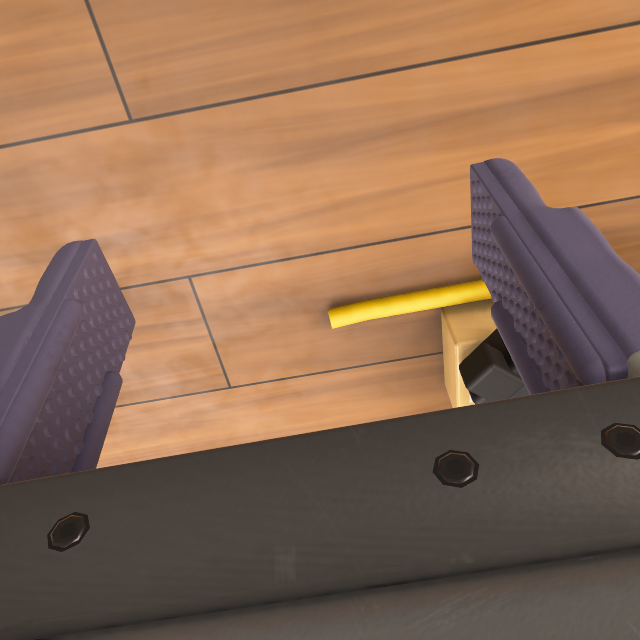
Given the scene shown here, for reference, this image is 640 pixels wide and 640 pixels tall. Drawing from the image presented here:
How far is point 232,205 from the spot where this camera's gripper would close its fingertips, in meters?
0.266

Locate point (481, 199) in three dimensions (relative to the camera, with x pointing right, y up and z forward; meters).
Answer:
(0.037, 0.028, 0.132)

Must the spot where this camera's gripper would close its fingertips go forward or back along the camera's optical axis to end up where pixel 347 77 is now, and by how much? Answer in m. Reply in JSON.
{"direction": "forward", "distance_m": 0.205}

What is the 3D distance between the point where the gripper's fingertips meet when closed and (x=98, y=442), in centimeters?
6.7

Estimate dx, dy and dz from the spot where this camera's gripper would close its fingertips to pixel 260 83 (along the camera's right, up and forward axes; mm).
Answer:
(-29, 128, 204)

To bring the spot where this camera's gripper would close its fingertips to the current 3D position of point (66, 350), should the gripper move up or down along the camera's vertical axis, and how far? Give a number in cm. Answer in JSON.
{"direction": "down", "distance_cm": 2.5}

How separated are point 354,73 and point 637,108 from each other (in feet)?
0.624

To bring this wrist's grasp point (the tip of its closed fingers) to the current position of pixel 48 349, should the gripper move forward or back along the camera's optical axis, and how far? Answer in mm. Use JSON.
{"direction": "back", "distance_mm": 40}

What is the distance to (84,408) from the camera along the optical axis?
124 mm

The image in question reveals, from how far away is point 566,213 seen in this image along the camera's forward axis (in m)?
0.114

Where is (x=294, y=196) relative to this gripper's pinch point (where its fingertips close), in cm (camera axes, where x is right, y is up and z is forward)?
(-1.0, 6.8, 25.2)

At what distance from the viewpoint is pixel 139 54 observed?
1.124ft

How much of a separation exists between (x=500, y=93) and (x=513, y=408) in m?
0.353

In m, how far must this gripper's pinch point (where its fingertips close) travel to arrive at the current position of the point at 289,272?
0.291

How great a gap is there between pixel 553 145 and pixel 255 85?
0.204 metres

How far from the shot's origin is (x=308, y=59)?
35.0cm

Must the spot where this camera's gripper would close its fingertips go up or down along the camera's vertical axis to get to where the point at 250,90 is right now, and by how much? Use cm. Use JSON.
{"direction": "up", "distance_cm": 12.4}

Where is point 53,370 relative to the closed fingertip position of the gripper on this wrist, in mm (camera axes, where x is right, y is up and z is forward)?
(-43, -29, -42)

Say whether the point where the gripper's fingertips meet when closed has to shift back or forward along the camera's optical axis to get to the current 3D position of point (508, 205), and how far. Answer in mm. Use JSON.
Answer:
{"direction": "back", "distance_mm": 31}

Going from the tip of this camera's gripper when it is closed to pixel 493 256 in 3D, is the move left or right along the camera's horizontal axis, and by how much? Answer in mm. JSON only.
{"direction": "right", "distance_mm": 47}
